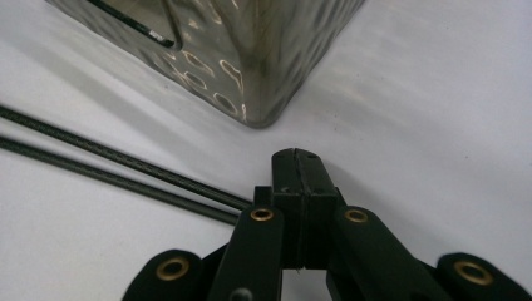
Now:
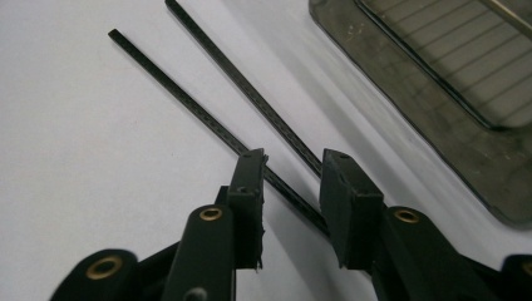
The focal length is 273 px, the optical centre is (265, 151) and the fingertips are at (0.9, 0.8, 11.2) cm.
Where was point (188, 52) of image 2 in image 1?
out of view
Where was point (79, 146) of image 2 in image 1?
out of view
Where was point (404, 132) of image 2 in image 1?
[160, 81]
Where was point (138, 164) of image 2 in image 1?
out of view
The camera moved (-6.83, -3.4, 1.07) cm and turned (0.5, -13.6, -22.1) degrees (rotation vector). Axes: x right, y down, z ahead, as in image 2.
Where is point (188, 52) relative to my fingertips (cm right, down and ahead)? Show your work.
Match in image 1: out of view, so can't triangulate
Estimated depth ≈ 15.8 cm
Right of the camera = (x - centre x) · depth / focal length = (188 - 265) · 15.8 / 273 = -4.5 cm
Down from the camera = (y - centre y) · depth / focal length = (52 - 151) · 15.8 / 273 = -5.7 cm
From the fingertips = (right, down, depth) - fingertips = (-4.5, -5.7, 15.8) - (0.9, 0.8, 11.2) = (-5.4, -6.5, 4.6) cm
Would closing now pinch that exact spot? no
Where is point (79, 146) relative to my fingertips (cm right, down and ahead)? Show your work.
Match in image 1: out of view, so can't triangulate
Estimated depth ≈ 14.0 cm
Right of the camera = (x - centre x) · depth / focal length = (79 - 265) · 14.0 / 273 = -9.5 cm
Down from the camera = (y - centre y) · depth / focal length = (146 - 151) · 14.0 / 273 = -0.3 cm
From the fingertips = (right, down, depth) - fingertips = (-9.5, -0.3, 14.0) - (0.9, 0.8, 11.2) = (-10.4, -1.1, 2.8) cm
Would closing now pinch that exact spot? no
